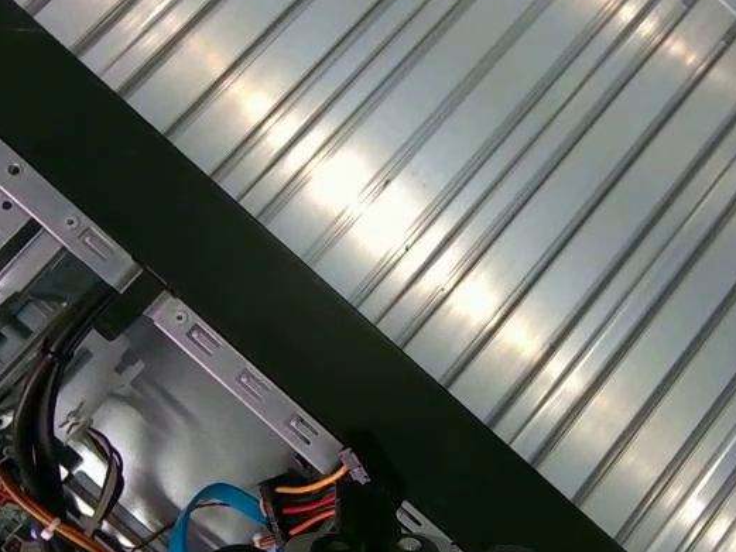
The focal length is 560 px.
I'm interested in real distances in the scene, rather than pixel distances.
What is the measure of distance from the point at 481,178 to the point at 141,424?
27.2 centimetres

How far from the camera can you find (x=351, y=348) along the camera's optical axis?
0.608 ft

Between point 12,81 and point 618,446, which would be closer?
point 12,81

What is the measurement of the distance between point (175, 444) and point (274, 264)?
20.8 centimetres

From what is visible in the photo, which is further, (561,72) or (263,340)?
(561,72)

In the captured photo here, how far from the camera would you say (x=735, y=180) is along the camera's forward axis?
1.368 feet

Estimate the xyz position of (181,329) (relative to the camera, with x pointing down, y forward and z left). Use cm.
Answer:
(1.8, 18.2, 6.2)

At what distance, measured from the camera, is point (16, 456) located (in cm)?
22.0

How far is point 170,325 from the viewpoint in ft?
0.595

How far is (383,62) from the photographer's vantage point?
0.381m

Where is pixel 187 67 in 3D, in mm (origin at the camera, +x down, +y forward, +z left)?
(-138, 360, 119)

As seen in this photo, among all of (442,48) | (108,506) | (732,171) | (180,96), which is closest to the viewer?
(108,506)

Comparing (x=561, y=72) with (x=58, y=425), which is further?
(x=561, y=72)

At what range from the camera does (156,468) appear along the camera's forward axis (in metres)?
0.336

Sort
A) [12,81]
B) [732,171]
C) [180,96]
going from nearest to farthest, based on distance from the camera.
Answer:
[12,81] → [180,96] → [732,171]

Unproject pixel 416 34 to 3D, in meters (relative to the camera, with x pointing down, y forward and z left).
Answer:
(-0.166, 0.386, -0.033)

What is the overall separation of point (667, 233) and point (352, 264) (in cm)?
22.6

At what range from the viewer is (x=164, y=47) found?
359mm

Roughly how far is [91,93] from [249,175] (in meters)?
0.184

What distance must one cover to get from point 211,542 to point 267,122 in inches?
10.63

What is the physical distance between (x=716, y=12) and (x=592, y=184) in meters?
0.165

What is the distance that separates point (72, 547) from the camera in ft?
0.835

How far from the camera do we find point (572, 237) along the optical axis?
1.292ft
